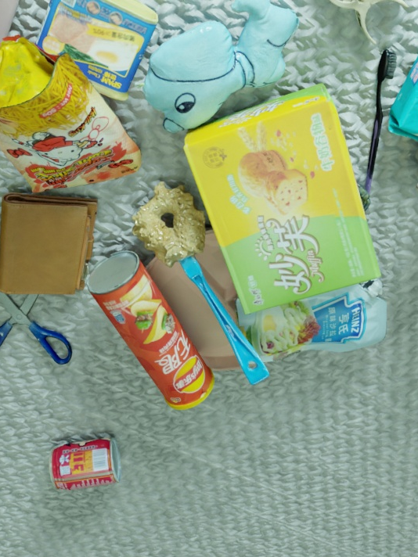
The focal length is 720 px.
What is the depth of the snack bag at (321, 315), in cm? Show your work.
Opposite edges: (243, 331), (387, 310)
True span across the line of sight ≈ 18.2 cm
Span in pixels = √((387 − 243)² + (331 − 310)²) = 146 px
Distance = focal length × true span ÷ span in pixels = 720 × 18.2 ÷ 146 = 89.8 cm
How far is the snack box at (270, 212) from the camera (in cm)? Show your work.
Opposite edges: (254, 105), (317, 295)
True span across the line of sight ≈ 21.5 cm
Span in pixels = √((317 − 254)² + (295 − 105)²) = 200 px
Distance = focal length × true span ÷ span in pixels = 720 × 21.5 ÷ 200 = 77.4 cm
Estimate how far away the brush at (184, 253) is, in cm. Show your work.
Opposite edges: (140, 206), (268, 371)
True span across the line of sight ≈ 23.8 cm
Span in pixels = √((268 − 140)² + (371 − 206)²) = 209 px
Distance = focal length × true span ÷ span in pixels = 720 × 23.8 ÷ 209 = 82.0 cm
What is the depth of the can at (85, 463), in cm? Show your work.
Opposite edges: (50, 469), (119, 459)
True span across the line of sight ≈ 10.2 cm
Span in pixels = √((119 − 50)² + (469 − 459)²) = 70 px
Distance = focal length × true span ÷ span in pixels = 720 × 10.2 ÷ 70 = 104.9 cm
